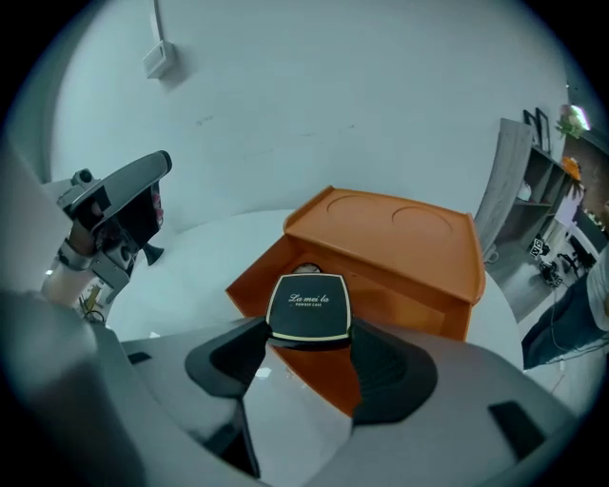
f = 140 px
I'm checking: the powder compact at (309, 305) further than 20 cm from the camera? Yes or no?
No

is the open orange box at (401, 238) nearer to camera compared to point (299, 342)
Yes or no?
No

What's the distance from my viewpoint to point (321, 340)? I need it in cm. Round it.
8 cm

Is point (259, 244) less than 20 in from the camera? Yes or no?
Yes

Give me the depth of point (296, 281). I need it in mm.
109 mm

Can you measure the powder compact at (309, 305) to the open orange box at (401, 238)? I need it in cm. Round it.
13 cm

